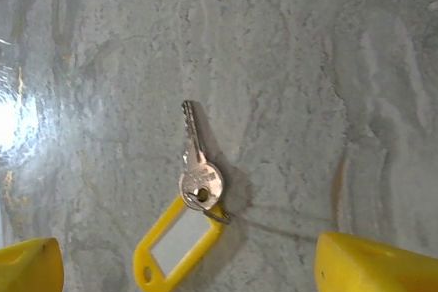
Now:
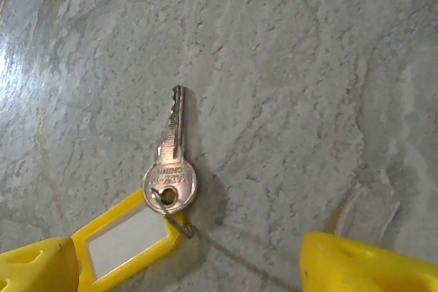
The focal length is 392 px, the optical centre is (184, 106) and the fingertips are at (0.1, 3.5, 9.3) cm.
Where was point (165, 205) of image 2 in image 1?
[202, 203]
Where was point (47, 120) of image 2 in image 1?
[88, 159]
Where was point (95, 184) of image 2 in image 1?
[142, 201]
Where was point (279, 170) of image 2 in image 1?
[285, 148]
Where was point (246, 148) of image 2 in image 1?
[254, 138]
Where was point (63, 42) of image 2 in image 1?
[81, 89]
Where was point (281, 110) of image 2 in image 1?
[273, 98]
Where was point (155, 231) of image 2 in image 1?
[200, 225]
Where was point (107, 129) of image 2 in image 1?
[138, 153]
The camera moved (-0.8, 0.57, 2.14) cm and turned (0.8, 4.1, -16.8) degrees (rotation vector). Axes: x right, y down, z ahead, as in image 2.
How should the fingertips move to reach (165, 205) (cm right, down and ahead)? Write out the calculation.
Match in image 1: (202, 203)
Lens distortion: small
Corrected for the turn = (202, 203) rotated by (-0.8, -4.1, 16.8) degrees = (145, 206)
Shift in x = 145 - 165 = -20 px
Pixels from centre = 145 - 184 = -39 px
Depth = (focal length * move right - pixels from centre * move ahead) / shift = (392 * (-0.8) - (-39) * 2.14) / (-20) = (-313.6 - (-83.46)) / (-20) = -230.14 / (-20) = 11.5 cm
Right of the camera = (x - centre x) * depth / focal length = (165 - 184) * 11.5 / 392 = -0.6 cm
Down from the camera = (y - centre y) * depth / focal length = (205 - 106) * 11.5 / 392 = 2.9 cm
Offset = (right, down, depth) - fingertips = (-0.6, 2.9, 11.5) - (0.1, 3.5, 9.3) = (-0.7, -0.6, 2.2) cm
If I closed now, would that point be between the fingertips? no
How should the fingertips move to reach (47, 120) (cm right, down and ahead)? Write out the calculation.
Match in image 1: (88, 159)
Lens distortion: small
Corrected for the turn = (88, 159) rotated by (-0.8, -4.1, 16.8) degrees = (45, 131)
Shift in y = 131 - 120 = 11 px
Pixels from centre = 131 - 106 = 25 px
Depth = (focal length * move down - pixels from centre * move ahead) / shift = (392 * 0.57 - 25 * 2.14) / 11 = (223.44 - 53.5) / 11 = 169.94 / 11 = 15.4 cm
Right of the camera = (x - centre x) * depth / focal length = (47 - 184) * 15.4 / 392 = -5.4 cm
Down from the camera = (y - centre y) * depth / focal length = (120 - 106) * 15.4 / 392 = 0.5 cm
Offset = (right, down, depth) - fingertips = (-5.4, 0.5, 15.4) - (0.1, 3.5, 9.3) = (-5.5, -3.0, 6.1) cm
If I closed now, would that point be between the fingertips? no
